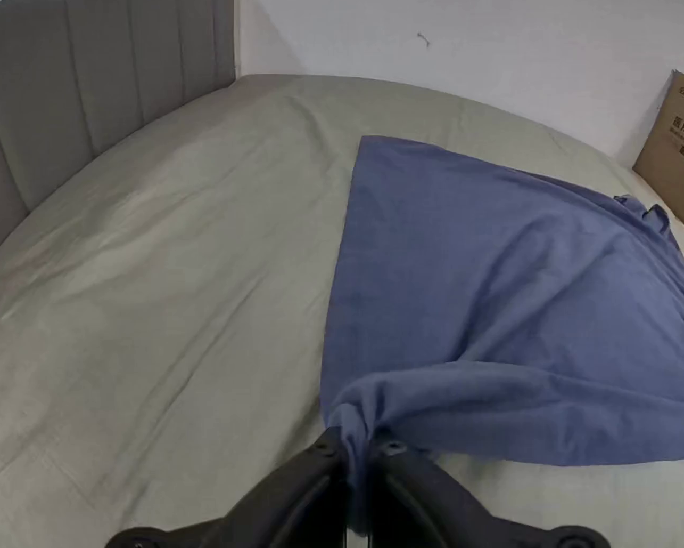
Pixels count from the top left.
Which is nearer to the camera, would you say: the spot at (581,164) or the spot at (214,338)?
The spot at (214,338), it seems.
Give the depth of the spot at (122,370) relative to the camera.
The camera is 6.1 inches from the spot at (122,370).
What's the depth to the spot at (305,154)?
Roughly 14.3 inches from the viewpoint.
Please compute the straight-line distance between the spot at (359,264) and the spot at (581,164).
~27.5 inches
